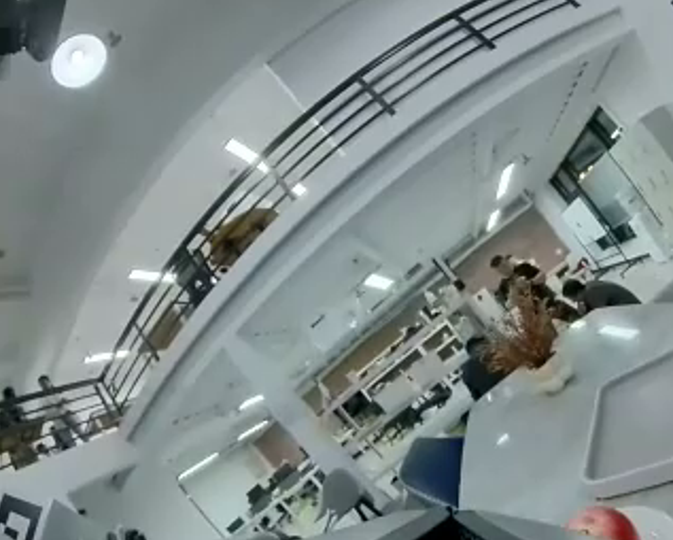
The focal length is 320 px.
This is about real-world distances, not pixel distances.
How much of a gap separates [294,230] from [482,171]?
9.166 ft

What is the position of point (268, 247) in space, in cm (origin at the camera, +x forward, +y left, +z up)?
(320.9, 63.4, 21.3)

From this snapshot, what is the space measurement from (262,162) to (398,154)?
1.532m

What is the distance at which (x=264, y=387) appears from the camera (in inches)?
125.51

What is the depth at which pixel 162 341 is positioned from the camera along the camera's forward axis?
417.1cm

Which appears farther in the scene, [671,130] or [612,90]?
[612,90]

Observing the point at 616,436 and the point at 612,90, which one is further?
the point at 612,90

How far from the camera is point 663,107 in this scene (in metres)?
2.365

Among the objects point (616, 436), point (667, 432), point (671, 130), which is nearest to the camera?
point (667, 432)

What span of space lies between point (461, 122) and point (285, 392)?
3.015 meters

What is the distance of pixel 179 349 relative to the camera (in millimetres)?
3560

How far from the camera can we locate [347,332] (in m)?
3.000

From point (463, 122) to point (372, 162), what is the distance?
2.935 ft

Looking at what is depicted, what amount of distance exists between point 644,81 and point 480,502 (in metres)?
4.544

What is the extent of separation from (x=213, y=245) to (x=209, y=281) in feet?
1.360

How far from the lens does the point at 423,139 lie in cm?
287.2

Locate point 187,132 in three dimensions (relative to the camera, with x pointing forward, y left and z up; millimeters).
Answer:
(4180, 1888, 1720)

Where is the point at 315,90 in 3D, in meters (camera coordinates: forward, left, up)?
(3.795, 0.329, 2.054)

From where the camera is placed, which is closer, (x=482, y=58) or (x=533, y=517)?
(x=533, y=517)

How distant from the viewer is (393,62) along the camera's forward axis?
131.93 inches

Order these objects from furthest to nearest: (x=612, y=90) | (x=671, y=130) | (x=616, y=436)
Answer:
(x=612, y=90), (x=671, y=130), (x=616, y=436)

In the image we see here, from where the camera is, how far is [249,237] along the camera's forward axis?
12.736 ft

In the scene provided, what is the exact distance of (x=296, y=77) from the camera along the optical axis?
12.871ft
